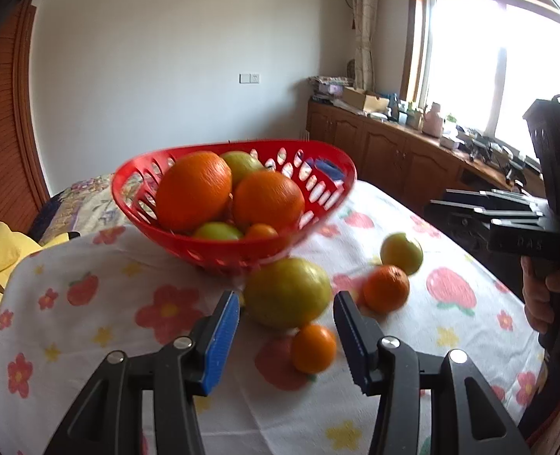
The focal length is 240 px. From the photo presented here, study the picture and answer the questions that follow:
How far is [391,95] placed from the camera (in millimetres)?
1513

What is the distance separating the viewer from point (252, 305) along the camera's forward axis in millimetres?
168

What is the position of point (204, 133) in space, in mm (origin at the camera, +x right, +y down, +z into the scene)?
(-632, -795, 1826)

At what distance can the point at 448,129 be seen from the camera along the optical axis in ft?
3.775

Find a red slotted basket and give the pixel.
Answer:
[327, 207]

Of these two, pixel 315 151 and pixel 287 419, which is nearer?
pixel 287 419

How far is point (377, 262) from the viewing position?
261 mm

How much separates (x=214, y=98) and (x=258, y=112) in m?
0.419

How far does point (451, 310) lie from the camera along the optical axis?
20.1cm

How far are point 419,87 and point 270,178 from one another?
1.953 m

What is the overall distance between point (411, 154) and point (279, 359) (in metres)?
1.405

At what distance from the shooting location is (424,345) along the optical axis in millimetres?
170

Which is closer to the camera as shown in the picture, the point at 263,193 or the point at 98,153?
the point at 263,193

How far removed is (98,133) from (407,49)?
2.501 metres

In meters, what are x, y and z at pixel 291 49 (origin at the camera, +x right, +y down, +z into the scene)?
(0.086, -1.553, 1.648)

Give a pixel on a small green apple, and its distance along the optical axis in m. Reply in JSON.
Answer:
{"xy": [401, 247], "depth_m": 0.224}

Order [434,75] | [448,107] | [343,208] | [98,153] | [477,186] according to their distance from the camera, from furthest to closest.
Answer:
[98,153], [434,75], [448,107], [477,186], [343,208]

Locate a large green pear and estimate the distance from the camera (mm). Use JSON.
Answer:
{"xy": [287, 293], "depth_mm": 159}

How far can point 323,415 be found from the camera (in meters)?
0.127

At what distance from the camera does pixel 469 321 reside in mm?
187
